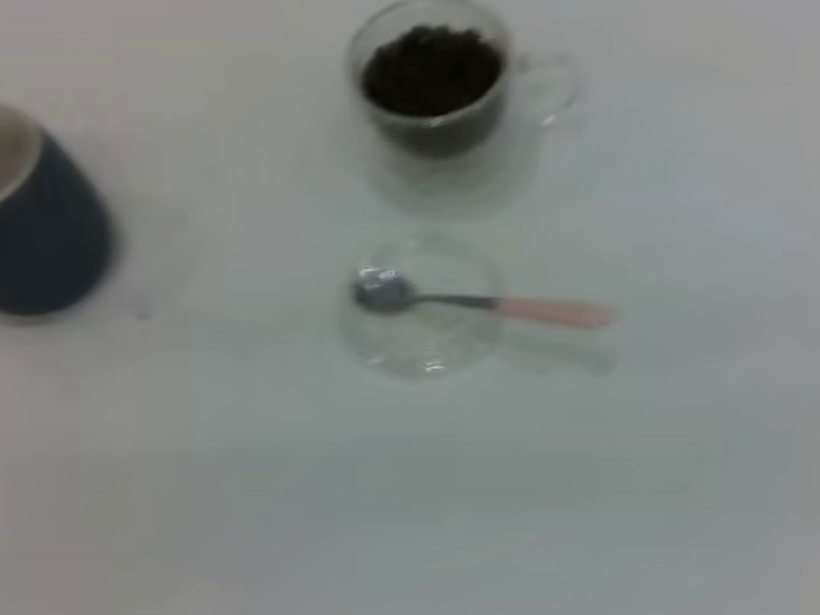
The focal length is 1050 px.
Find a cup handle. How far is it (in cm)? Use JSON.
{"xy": [549, 82], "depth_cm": 61.9}
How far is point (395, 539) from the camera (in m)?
0.50
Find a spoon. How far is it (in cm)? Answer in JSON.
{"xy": [381, 290], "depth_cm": 55.7}
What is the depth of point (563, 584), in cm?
48.1
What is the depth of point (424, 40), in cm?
55.5
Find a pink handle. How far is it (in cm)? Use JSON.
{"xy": [574, 313], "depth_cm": 52.0}
